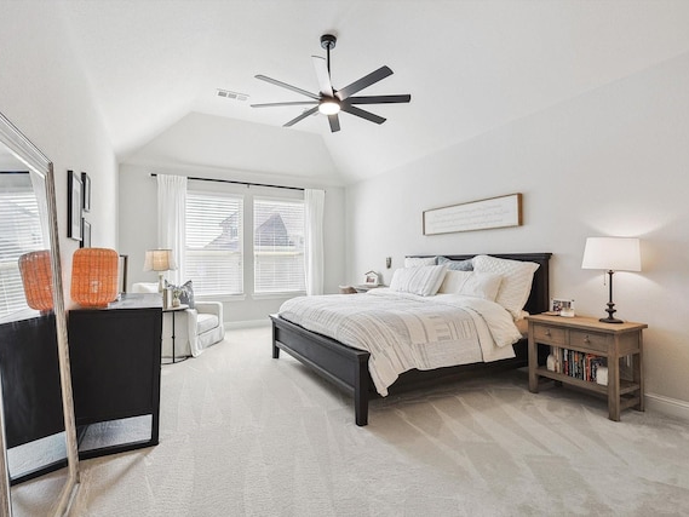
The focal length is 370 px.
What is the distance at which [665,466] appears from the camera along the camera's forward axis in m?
2.11

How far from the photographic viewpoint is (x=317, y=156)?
664 cm

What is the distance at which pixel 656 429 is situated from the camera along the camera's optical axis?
103 inches

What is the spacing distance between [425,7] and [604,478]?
11.6 ft

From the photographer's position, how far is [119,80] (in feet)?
10.6

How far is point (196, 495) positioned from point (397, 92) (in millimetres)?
4335

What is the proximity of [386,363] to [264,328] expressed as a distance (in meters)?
3.83

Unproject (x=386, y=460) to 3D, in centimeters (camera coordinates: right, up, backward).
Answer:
(24, -116, -215)

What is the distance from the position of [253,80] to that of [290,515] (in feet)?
14.3

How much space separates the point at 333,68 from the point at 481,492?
4084 mm

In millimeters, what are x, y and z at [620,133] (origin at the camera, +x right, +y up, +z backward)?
(2296, 1038, -3164)

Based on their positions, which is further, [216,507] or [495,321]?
[495,321]

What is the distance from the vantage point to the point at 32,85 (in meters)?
1.73

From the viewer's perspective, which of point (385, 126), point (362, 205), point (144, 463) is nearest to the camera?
point (144, 463)

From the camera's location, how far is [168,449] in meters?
2.27

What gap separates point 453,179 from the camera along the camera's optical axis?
16.0 feet

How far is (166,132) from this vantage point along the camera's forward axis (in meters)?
5.46

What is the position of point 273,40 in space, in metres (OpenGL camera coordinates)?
(-0.70, 2.13, -3.64)

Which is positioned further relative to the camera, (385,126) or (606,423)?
(385,126)

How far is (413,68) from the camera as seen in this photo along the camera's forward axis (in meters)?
4.03

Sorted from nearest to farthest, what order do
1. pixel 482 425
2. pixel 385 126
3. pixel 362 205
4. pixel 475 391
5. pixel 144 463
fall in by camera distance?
pixel 144 463, pixel 482 425, pixel 475 391, pixel 385 126, pixel 362 205

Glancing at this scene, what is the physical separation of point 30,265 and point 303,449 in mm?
1716

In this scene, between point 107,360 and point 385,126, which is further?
point 385,126
